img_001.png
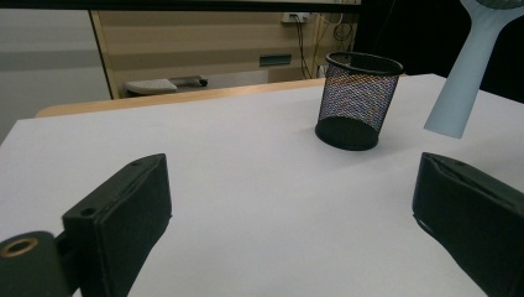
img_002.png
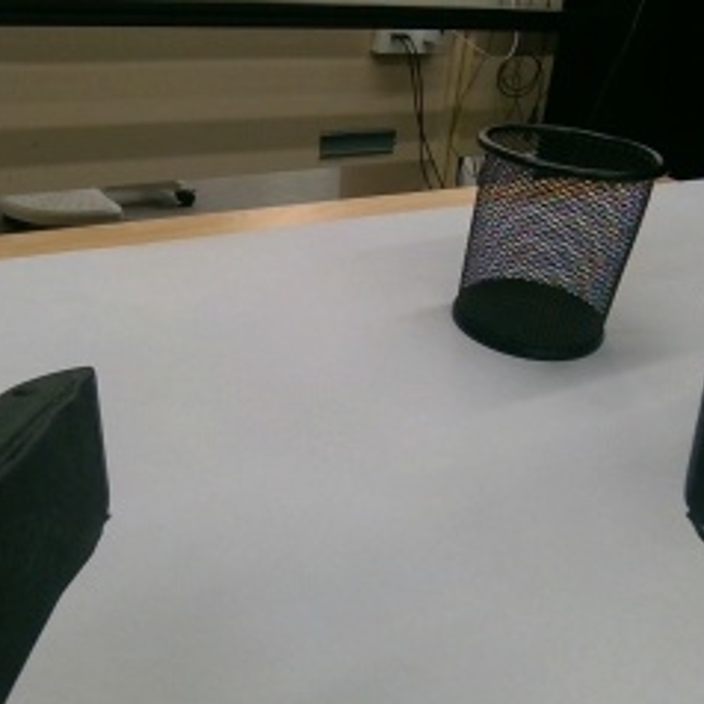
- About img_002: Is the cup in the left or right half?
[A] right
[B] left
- A
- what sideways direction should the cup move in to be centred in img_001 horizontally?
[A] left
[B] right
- A
